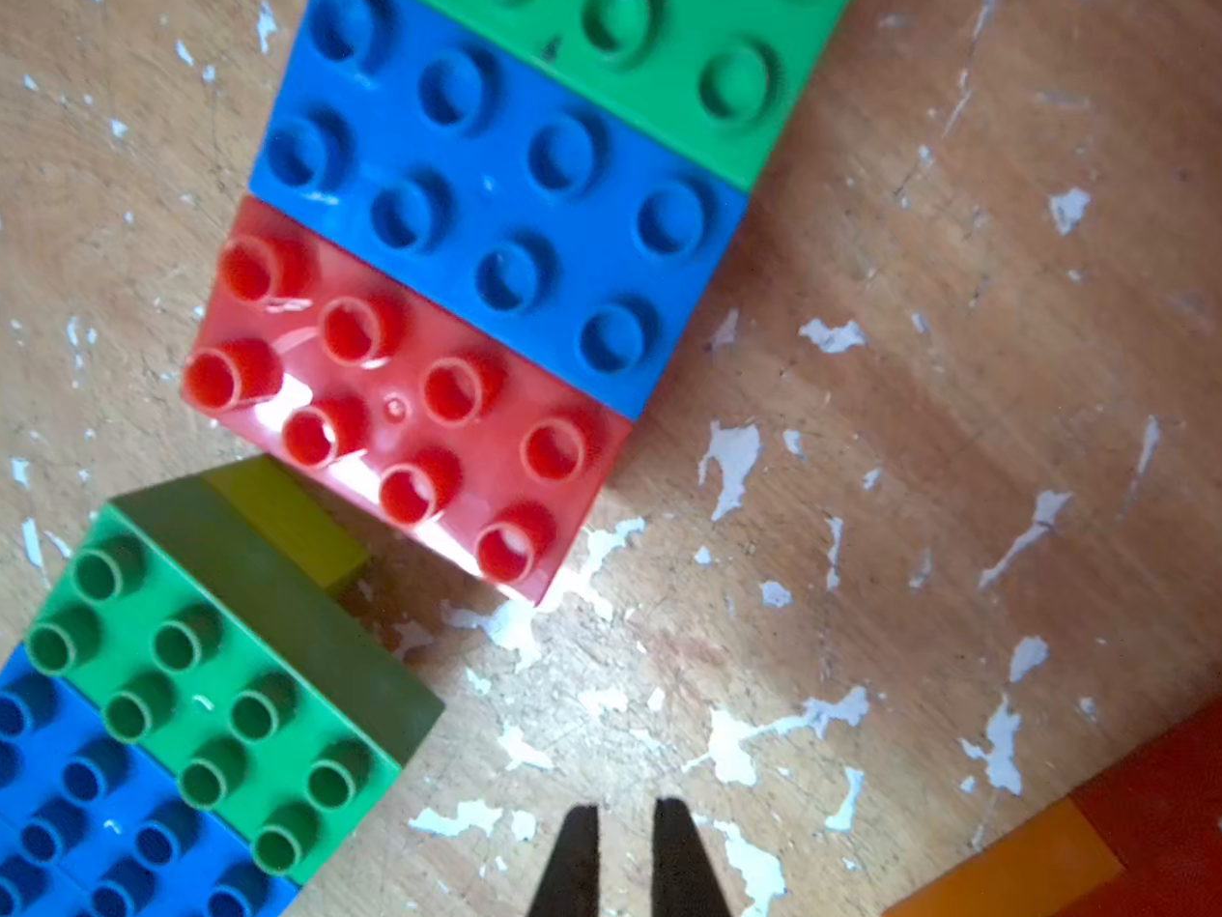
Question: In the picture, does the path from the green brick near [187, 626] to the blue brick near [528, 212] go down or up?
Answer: up

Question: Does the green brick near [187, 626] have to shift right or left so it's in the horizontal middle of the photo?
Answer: right

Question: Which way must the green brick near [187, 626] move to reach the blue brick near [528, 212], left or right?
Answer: right

